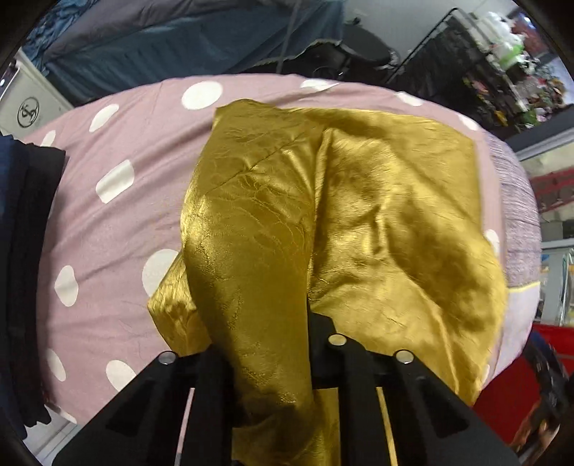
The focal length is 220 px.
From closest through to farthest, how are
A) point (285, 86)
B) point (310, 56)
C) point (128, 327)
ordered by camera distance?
1. point (128, 327)
2. point (285, 86)
3. point (310, 56)

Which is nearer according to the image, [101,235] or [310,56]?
[101,235]

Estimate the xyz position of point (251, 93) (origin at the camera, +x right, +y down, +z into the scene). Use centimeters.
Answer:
(-6.0, -25.2, 31.0)

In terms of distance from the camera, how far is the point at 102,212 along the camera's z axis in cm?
25.3

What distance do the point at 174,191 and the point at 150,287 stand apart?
139mm

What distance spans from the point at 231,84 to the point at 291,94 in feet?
0.354

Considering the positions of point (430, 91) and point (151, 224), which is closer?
point (151, 224)

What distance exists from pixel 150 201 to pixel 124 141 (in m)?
0.139

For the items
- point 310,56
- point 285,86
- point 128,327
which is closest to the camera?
point 128,327

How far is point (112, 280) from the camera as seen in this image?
25.0 cm

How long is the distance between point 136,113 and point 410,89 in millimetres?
1205

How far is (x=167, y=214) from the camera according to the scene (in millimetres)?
272

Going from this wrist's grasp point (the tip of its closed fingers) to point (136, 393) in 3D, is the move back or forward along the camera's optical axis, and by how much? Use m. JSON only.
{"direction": "back", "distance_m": 0.084}

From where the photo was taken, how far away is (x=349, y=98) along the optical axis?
0.330 metres

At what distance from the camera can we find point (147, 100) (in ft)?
0.935

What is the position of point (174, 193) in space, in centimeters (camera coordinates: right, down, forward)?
(-15.8, -6.8, 27.7)

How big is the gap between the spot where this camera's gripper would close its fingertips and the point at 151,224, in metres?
0.241

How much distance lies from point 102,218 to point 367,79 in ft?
3.660

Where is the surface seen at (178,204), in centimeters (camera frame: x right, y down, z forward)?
(-15.1, -5.1, 27.6)

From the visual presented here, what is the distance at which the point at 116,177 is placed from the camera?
0.262 meters

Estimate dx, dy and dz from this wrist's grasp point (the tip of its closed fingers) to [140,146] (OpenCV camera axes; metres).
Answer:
(-0.237, -0.190, 0.145)

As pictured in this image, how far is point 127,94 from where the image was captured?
0.873ft

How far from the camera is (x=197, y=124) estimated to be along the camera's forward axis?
294 mm

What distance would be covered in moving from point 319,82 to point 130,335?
0.523 meters

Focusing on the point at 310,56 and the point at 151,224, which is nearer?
the point at 151,224

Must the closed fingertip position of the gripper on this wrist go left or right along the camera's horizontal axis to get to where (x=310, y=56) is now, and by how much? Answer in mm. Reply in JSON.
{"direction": "right", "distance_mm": 93}

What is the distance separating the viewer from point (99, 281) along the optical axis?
9.63 inches
